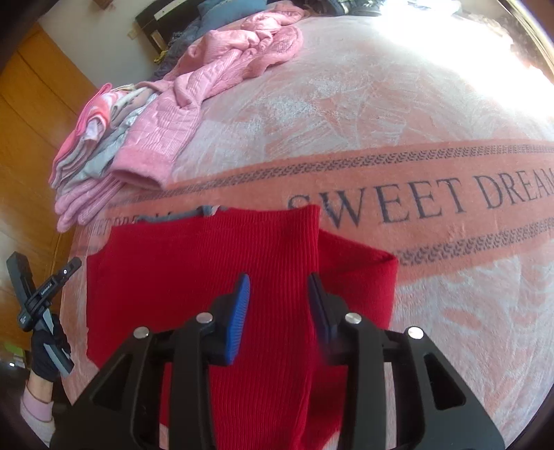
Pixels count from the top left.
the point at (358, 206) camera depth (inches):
7.4
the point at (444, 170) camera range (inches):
6.5
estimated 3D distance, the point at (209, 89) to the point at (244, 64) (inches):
4.5
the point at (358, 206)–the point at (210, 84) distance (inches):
16.3
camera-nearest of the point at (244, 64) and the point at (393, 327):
point at (393, 327)
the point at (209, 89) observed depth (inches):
15.0
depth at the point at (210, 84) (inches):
14.7
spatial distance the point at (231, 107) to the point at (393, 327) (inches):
16.1
